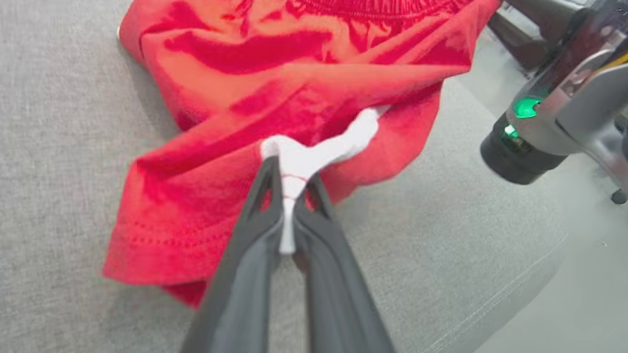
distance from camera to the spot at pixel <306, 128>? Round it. 14 centimetres
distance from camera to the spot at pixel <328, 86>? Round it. 14 centimetres
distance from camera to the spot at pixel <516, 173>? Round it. 22 centimetres
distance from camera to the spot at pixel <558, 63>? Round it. 19 centimetres
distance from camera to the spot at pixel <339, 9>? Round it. 21 centimetres
